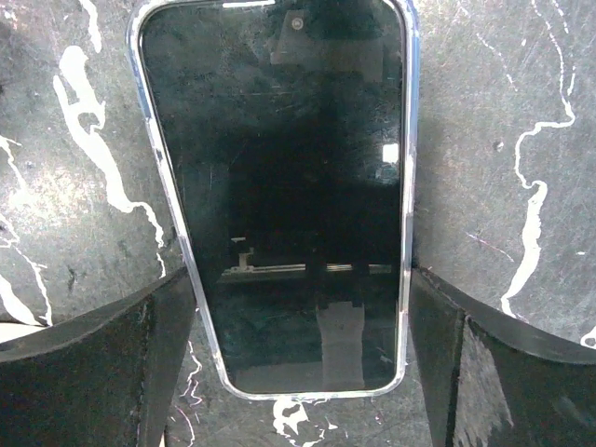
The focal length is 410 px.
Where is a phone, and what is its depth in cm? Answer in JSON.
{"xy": [277, 79], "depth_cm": 11.2}
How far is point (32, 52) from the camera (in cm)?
11.4
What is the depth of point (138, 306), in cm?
10.2
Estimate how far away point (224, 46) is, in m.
0.109
